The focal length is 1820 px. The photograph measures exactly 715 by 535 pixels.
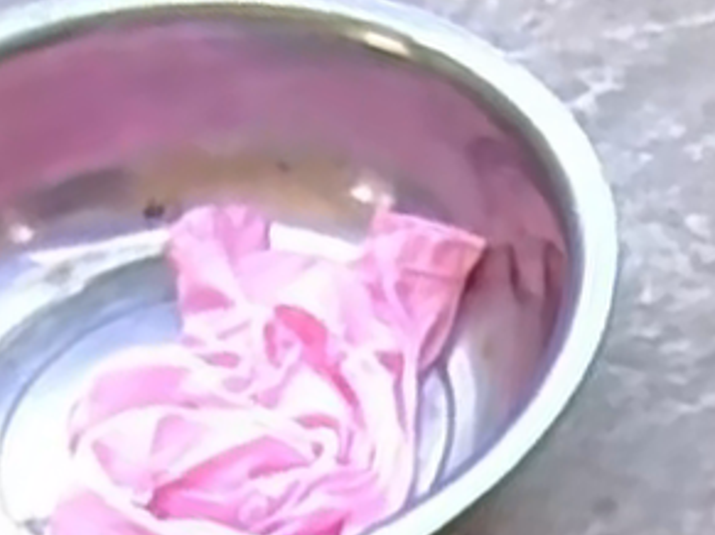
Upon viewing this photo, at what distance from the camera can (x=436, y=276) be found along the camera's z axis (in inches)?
34.90

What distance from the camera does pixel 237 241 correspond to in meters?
0.93

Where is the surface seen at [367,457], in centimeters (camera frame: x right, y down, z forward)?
(0.5, 8.3, 80.2)

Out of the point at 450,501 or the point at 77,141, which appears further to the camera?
the point at 77,141

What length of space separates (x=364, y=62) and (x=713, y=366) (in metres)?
0.23

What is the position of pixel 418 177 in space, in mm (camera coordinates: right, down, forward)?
(31, -45, 918)

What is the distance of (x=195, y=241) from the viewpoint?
92.4 centimetres

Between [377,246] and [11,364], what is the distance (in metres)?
0.18

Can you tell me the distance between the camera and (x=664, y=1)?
1112 millimetres

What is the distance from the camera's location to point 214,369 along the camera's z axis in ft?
2.70

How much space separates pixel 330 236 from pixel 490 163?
93 mm

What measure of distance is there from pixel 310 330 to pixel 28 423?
0.15 metres

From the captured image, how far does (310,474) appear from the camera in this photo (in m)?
0.78

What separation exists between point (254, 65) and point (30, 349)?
177 millimetres

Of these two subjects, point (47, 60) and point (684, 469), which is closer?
point (684, 469)

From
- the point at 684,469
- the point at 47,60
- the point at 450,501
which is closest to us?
the point at 450,501

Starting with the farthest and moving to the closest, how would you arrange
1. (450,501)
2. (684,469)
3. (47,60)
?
(47,60) > (684,469) > (450,501)

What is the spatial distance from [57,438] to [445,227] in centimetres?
20.9

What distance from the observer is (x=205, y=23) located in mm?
920

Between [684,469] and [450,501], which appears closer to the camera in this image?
[450,501]

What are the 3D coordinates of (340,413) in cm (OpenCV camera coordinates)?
(-0.7, 6.5, 81.8)

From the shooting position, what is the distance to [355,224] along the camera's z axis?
3.039 ft

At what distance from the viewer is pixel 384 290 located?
89.4 centimetres
